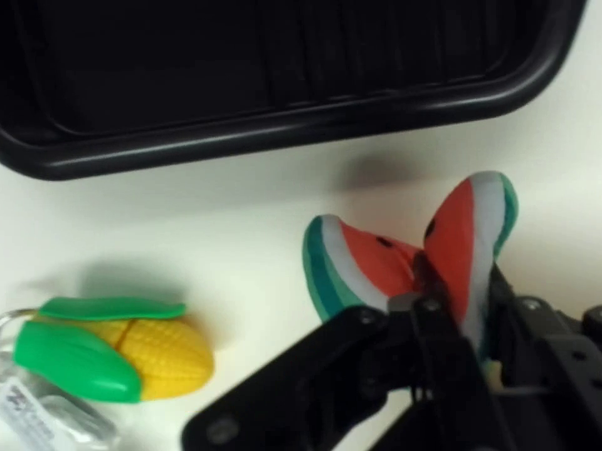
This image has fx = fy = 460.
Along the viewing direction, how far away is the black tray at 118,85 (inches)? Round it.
~8 in
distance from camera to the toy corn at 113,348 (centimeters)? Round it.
~19 cm
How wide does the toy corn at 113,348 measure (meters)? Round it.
~0.04 m
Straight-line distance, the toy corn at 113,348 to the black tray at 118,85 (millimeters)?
~113 mm
